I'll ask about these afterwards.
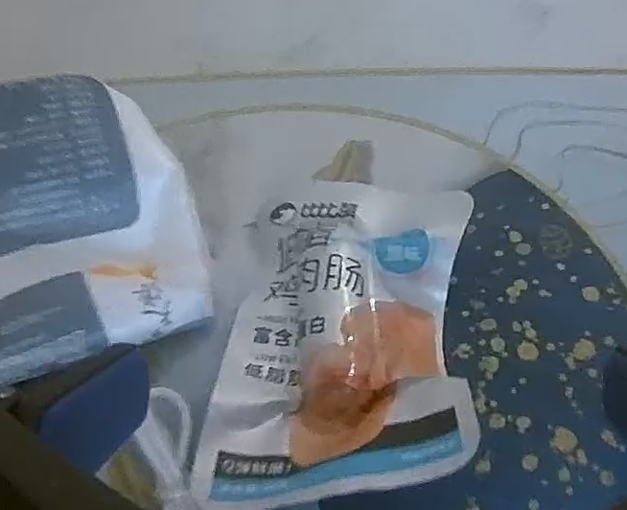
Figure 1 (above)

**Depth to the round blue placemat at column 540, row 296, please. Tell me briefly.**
Around 8.3 inches.

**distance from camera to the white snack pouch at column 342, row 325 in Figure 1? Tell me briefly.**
It's 7.6 inches away.

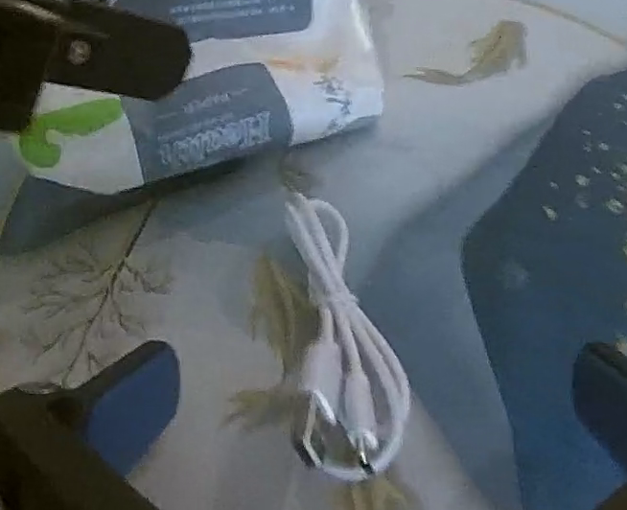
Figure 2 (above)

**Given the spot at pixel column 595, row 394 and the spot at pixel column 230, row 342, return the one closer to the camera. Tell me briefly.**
That's the spot at pixel column 595, row 394.

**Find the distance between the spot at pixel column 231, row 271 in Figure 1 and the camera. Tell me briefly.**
Approximately 9.2 inches.

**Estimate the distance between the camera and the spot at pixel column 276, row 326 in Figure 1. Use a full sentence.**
The spot at pixel column 276, row 326 in Figure 1 sits about 8.1 inches away.

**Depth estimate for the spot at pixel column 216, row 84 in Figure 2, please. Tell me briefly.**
7.8 inches.

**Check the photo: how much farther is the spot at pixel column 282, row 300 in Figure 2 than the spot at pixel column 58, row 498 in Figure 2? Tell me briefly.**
My estimate is 5.0 inches.

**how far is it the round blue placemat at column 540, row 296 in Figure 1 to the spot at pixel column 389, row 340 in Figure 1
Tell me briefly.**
2.0 inches or so.

